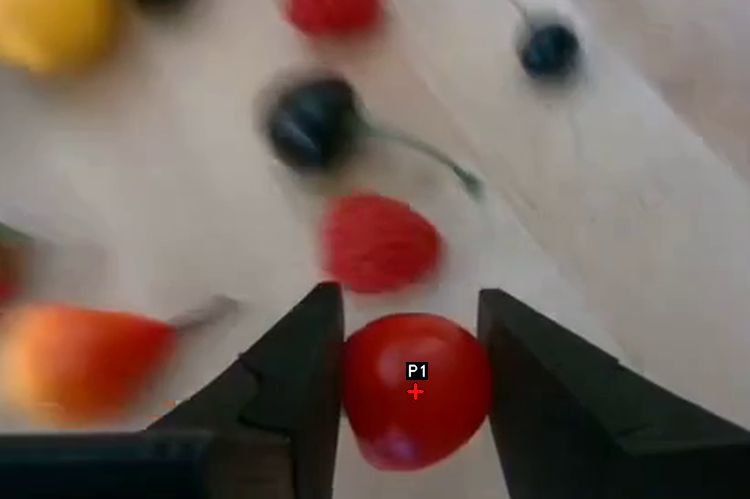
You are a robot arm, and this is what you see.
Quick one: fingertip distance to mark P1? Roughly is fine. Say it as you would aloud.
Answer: twenty-five millimetres
